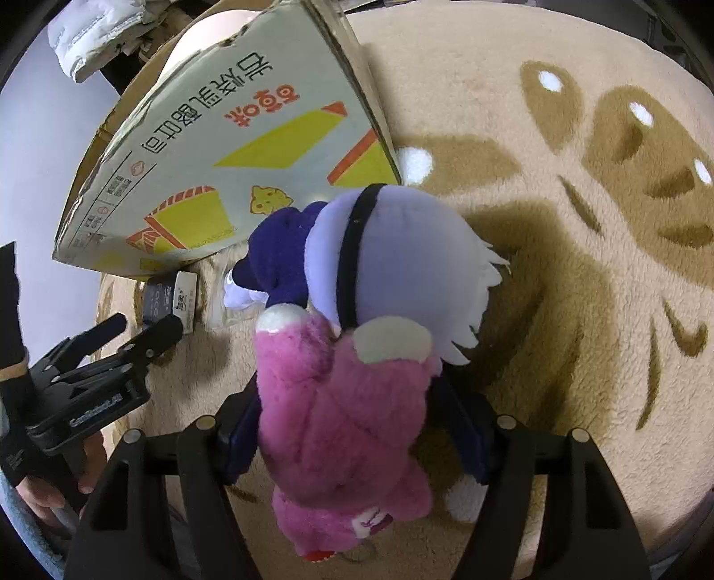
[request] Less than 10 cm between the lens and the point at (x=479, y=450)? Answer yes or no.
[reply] yes
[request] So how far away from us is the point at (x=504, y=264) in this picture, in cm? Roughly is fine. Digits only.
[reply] 10
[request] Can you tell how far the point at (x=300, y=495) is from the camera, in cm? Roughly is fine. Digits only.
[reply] 6
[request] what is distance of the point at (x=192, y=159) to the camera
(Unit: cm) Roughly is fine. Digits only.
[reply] 8
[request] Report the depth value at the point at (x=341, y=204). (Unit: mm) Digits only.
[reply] 90
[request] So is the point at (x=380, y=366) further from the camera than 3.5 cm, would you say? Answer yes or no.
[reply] yes
